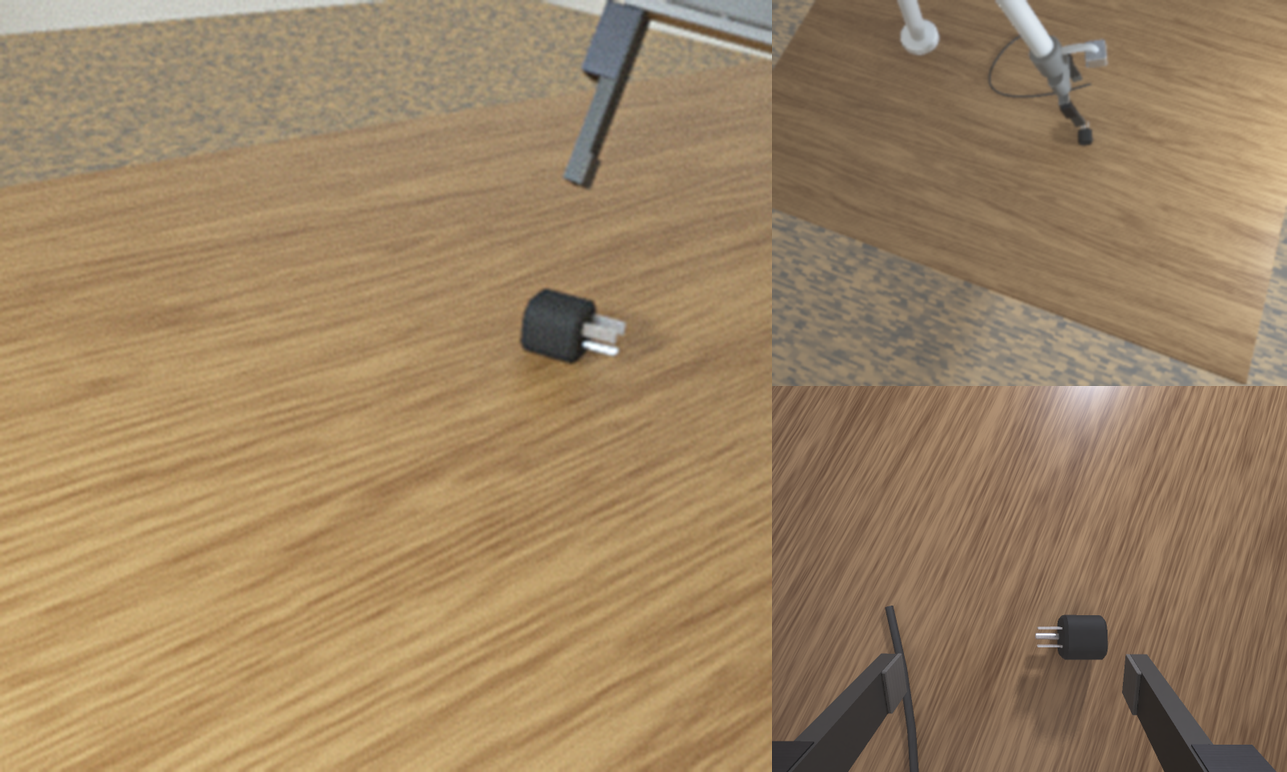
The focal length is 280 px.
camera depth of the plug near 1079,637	7.7 in
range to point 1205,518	10.0 in
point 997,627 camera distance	8.8 in
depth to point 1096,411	10.2 in
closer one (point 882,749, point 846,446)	Point 882,749
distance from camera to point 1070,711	8.6 in
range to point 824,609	8.3 in
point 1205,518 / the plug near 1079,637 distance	6.5 in
